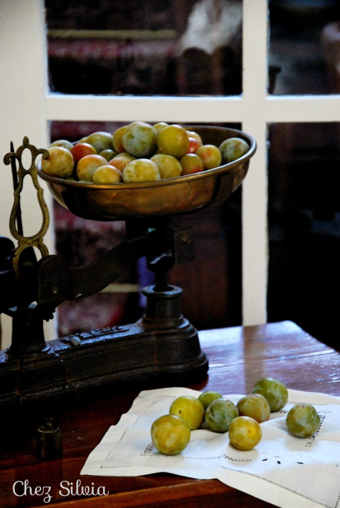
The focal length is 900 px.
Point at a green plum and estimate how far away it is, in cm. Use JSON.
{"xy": [170, 434], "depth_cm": 90.9}
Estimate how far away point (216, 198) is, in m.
1.043
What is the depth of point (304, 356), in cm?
119.0
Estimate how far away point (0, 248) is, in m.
1.029
